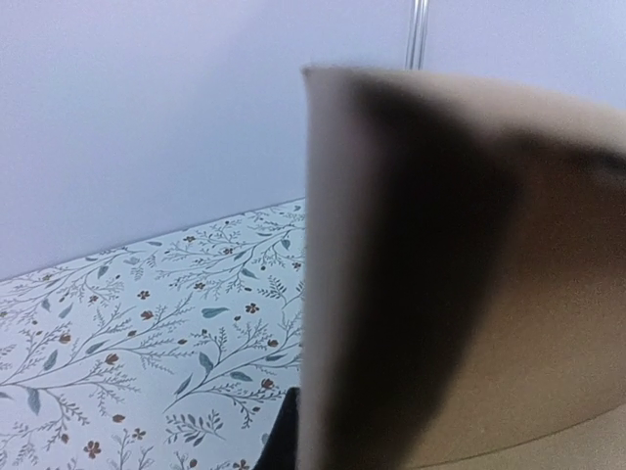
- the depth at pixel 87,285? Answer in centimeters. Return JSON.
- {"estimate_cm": 38.2}
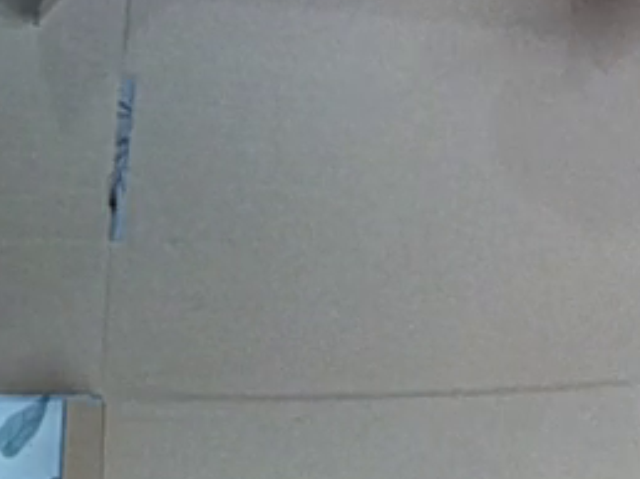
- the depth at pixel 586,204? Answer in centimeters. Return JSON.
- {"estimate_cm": 36.0}
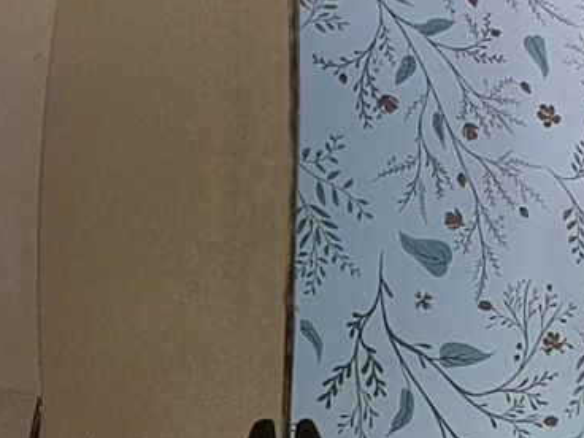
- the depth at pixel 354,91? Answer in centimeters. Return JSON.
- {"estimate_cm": 31.0}
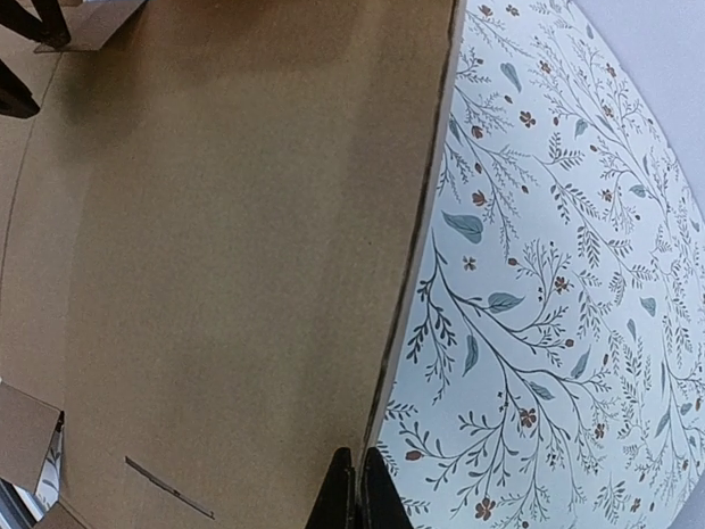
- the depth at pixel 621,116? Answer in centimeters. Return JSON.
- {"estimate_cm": 33.6}
